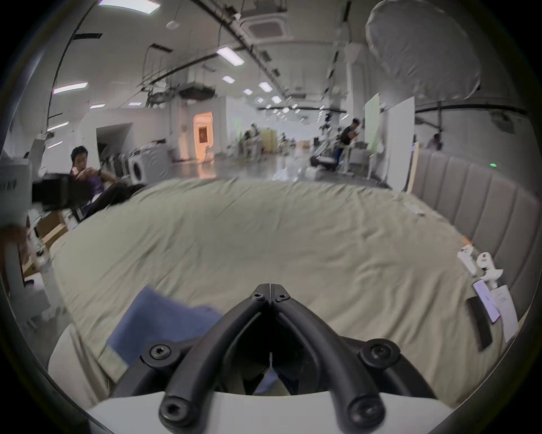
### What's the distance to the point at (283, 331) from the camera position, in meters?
0.074

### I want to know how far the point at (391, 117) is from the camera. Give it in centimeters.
230.7

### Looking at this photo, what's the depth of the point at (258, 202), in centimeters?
67.8

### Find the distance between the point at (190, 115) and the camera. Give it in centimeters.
604.6

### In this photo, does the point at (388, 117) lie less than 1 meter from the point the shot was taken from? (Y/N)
N

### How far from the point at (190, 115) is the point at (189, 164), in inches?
112.0

